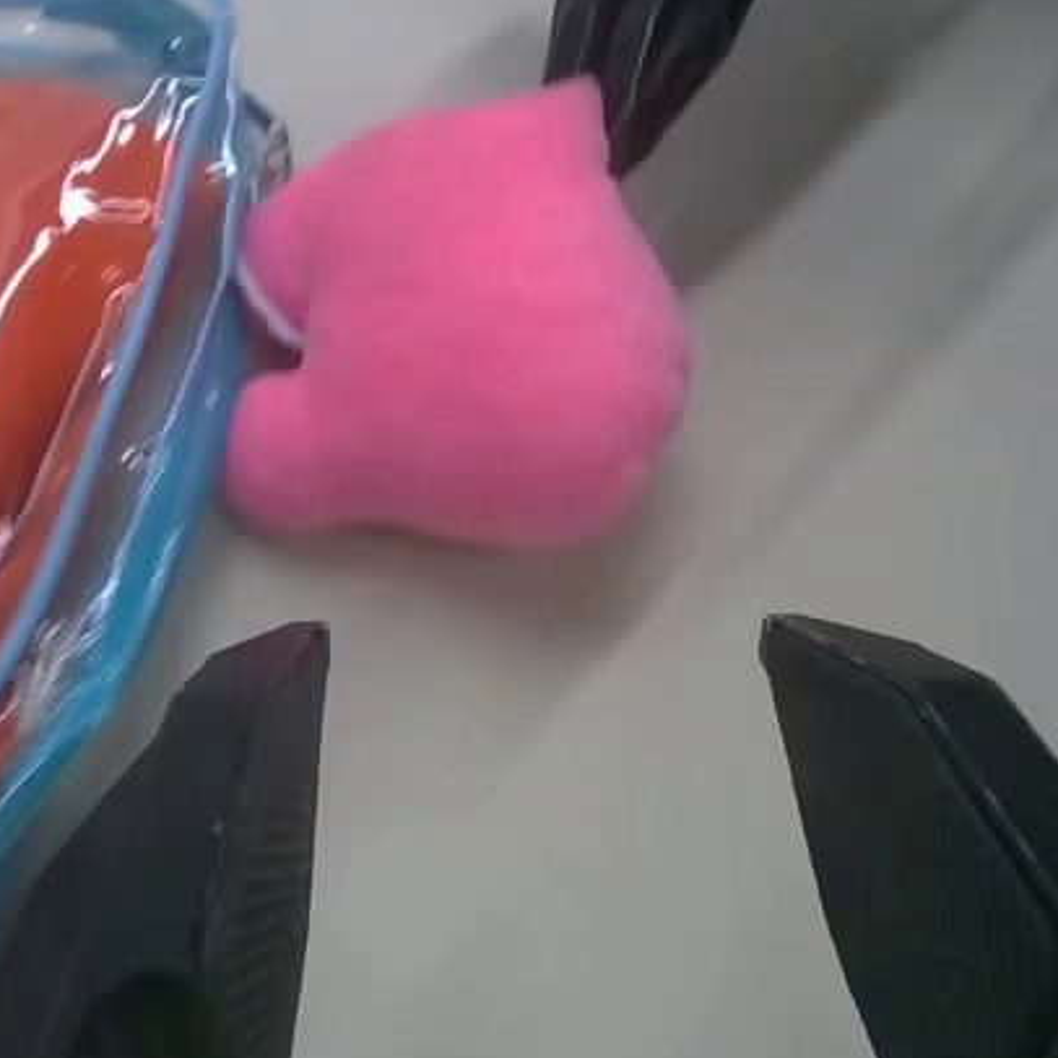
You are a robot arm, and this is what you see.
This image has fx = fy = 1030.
### In this image, is the charm seen at <464, 341> narrower than 1.8 inches? Answer yes or no.
no

### What's the depth to the charm seen at <464, 341>? No need to be exact.
~7 inches

